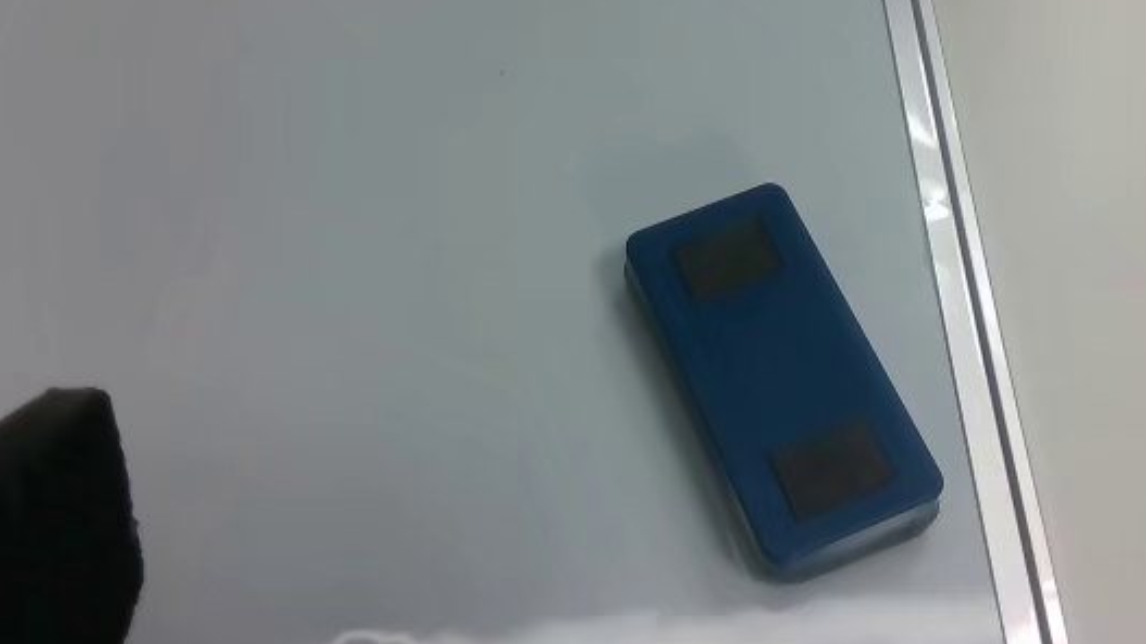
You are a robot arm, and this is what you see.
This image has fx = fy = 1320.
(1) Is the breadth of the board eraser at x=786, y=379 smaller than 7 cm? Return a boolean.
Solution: true
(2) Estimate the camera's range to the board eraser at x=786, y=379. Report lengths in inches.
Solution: 15.0 in
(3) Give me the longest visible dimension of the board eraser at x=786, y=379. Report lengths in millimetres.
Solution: 112 mm
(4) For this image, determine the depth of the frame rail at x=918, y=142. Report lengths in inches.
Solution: 18.3 in
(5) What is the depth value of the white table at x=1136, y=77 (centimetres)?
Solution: 48.3 cm
